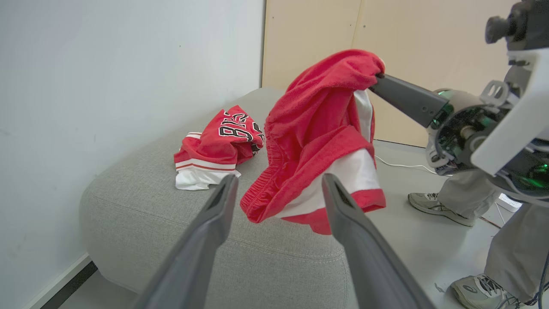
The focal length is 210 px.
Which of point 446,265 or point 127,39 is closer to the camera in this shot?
point 127,39

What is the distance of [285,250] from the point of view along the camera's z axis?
322 millimetres

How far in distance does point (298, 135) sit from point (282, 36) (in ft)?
4.46

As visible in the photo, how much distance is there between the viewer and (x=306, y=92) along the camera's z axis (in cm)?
17.2

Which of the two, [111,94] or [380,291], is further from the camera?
[111,94]

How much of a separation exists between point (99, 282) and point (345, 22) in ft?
5.21

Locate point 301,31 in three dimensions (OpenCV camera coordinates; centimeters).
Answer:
(16.6, -80.9, 126.1)

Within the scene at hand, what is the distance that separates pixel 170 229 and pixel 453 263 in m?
0.89

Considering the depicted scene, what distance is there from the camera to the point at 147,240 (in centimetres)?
35.3

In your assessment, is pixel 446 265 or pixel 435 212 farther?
pixel 435 212

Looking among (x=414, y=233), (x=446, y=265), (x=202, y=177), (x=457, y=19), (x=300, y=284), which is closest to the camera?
(x=300, y=284)

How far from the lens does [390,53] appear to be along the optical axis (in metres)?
1.22

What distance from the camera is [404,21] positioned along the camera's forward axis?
1.13 metres

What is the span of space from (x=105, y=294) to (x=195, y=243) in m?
0.70

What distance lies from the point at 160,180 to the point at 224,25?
0.86 m

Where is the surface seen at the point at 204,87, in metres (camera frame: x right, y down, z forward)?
(-0.305, -0.330, 0.905)

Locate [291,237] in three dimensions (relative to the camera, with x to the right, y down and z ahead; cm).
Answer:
(2.7, 11.7, 33.3)

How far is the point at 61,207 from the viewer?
466 mm

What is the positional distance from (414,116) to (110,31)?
0.67 metres

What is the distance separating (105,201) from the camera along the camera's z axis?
1.244 ft

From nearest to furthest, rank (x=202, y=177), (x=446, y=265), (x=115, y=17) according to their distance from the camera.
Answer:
(x=202, y=177) < (x=115, y=17) < (x=446, y=265)

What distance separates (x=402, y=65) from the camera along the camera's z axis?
4.068 feet

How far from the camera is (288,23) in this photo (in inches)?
49.46
